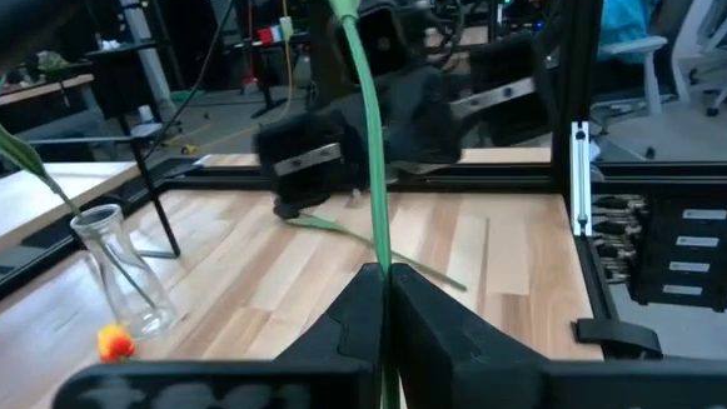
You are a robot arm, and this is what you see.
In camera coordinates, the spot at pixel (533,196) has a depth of 591 mm.
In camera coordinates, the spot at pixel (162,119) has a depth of 4161 mm.
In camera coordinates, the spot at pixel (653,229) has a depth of 564 mm.
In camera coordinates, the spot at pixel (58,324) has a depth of 470 mm.
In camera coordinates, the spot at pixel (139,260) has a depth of 424 mm.
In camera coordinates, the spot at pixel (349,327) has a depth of 70 mm.
